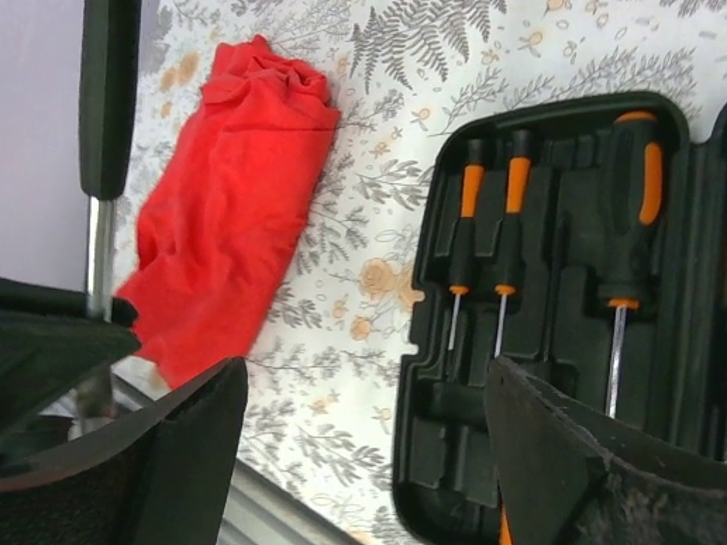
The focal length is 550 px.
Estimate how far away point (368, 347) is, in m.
0.398
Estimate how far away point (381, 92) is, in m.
0.426
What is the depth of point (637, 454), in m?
0.081
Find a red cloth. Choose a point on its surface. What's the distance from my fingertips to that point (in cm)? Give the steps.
Where the fingertips would meet: pixel (364, 371), depth ≈ 14.9 cm
Red cloth: pixel (226, 211), depth ≈ 48.3 cm
Ahead = object depth − fingertip depth = 48.3 − 14.9 = 33.4 cm
Right of the fingertips ≈ -12.3 cm
Down from the fingertips ≈ -9.8 cm
Total distance = √(ahead² + right² + down²) = √(33.4² + (-12.3)² + (-9.8)²) = 36.9 cm
